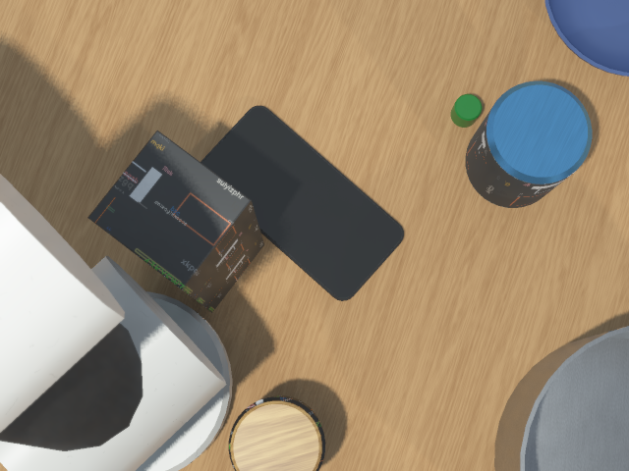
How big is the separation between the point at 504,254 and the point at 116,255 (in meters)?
0.305

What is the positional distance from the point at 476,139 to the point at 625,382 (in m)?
0.222

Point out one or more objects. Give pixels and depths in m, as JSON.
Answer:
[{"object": "can", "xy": [528, 144], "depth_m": 0.746}, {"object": "box", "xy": [182, 221], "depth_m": 0.638}]

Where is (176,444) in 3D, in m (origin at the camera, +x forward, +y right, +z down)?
(0.790, -0.101, 0.154)

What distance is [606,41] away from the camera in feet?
2.844

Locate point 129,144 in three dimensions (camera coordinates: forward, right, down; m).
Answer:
(0.856, -0.147, -0.072)

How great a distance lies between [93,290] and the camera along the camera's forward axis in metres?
0.410

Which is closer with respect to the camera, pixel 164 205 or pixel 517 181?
pixel 164 205

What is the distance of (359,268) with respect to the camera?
836mm

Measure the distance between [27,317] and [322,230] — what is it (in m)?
0.468

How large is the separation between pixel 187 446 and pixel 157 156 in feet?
0.819

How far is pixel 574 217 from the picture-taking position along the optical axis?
2.792ft

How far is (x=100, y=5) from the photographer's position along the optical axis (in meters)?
0.872

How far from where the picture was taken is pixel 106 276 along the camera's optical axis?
619 millimetres

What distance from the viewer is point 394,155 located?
85.7cm

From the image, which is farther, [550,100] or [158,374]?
[550,100]

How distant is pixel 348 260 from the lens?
0.836 meters
